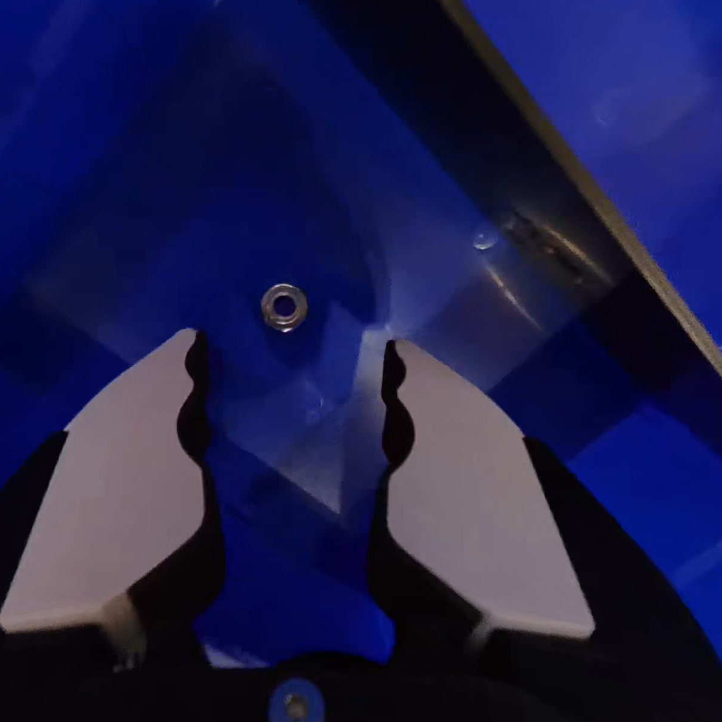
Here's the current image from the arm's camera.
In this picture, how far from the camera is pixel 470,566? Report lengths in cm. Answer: 7.1
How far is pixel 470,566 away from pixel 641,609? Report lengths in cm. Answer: 2.2
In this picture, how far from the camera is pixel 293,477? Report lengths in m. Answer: 0.174
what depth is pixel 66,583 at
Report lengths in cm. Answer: 6.0
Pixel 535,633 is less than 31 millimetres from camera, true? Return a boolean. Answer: False
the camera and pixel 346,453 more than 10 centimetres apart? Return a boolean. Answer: True
